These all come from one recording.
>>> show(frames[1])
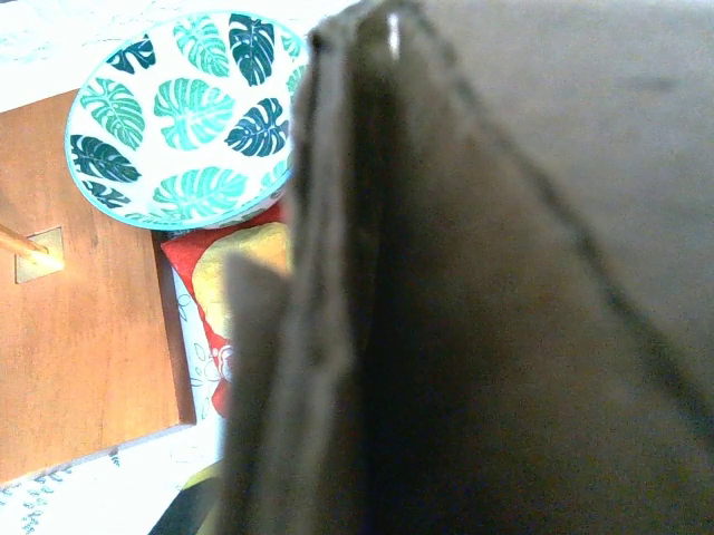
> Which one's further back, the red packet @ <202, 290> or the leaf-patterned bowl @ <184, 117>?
leaf-patterned bowl
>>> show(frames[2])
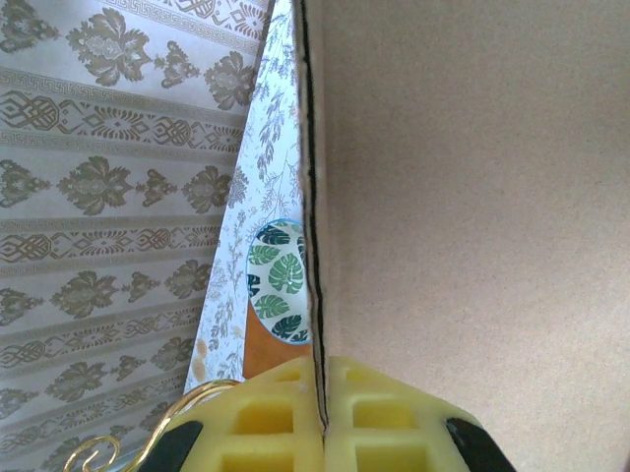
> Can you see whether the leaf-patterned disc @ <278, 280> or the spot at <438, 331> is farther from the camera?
leaf-patterned disc @ <278, 280>
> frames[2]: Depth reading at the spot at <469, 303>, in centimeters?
11.7
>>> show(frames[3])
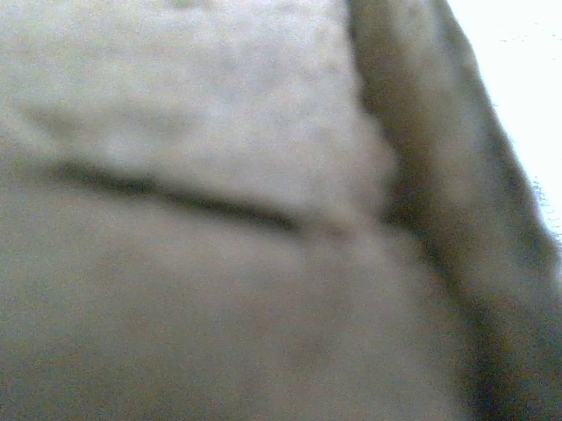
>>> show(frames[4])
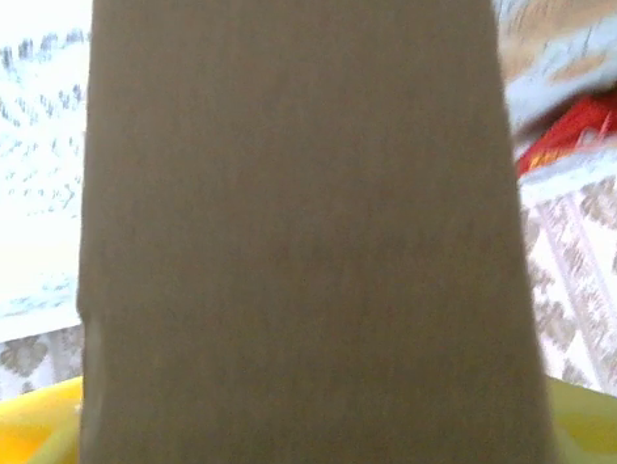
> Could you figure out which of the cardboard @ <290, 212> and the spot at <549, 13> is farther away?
spot at <549, 13>
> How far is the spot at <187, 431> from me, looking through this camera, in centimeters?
5.5
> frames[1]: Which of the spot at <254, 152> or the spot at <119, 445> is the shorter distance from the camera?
spot at <119, 445>
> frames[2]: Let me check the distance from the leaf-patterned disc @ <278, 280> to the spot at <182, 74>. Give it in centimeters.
25.1
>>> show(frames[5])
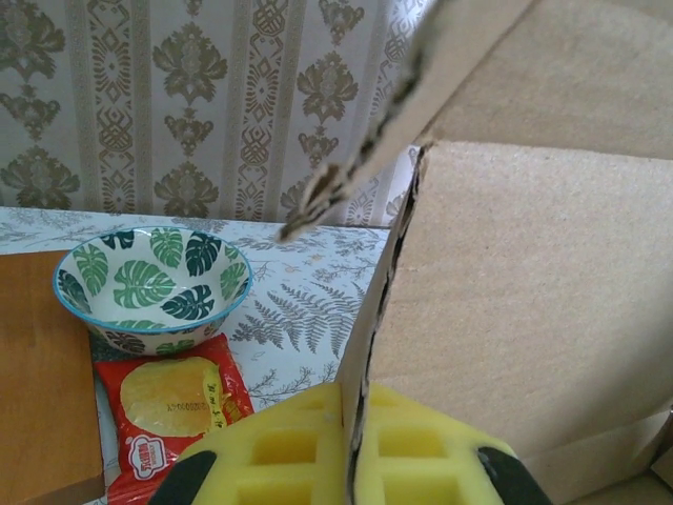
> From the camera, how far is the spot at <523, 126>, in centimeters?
7.2
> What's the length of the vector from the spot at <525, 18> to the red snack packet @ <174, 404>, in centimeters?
23.7
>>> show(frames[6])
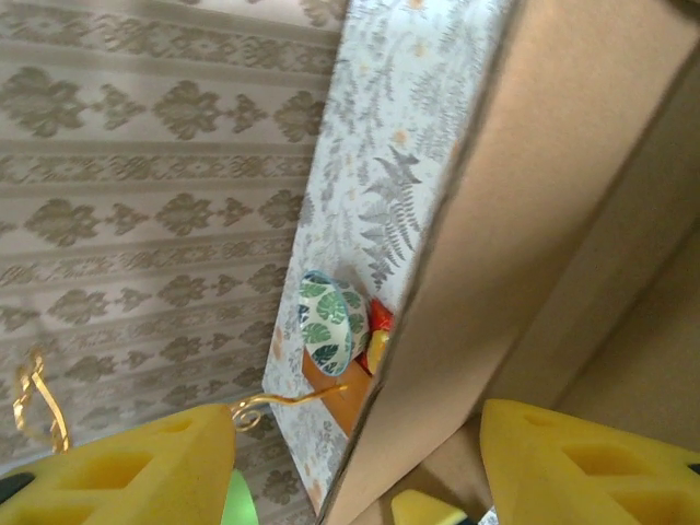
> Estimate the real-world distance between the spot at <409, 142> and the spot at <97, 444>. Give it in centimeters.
37.6
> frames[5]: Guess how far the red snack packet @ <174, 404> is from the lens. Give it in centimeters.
22.6
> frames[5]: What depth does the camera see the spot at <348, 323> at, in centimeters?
35.6
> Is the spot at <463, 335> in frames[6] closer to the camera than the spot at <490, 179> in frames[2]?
no
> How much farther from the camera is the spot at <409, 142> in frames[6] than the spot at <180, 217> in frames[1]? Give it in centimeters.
18.7
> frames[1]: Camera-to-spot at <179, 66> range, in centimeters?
23.1
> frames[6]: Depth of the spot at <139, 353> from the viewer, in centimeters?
68.8
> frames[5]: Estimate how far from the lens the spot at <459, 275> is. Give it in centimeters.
8.7
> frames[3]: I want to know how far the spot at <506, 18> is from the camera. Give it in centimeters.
16.2
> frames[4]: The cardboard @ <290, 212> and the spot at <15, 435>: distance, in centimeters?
5.1
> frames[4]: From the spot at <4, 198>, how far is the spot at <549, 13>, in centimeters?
16.9
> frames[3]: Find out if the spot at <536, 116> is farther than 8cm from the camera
yes
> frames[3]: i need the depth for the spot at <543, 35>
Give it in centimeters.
16.4
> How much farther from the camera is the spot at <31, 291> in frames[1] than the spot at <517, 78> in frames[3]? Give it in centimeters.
5.1
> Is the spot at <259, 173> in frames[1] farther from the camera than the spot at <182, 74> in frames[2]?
no
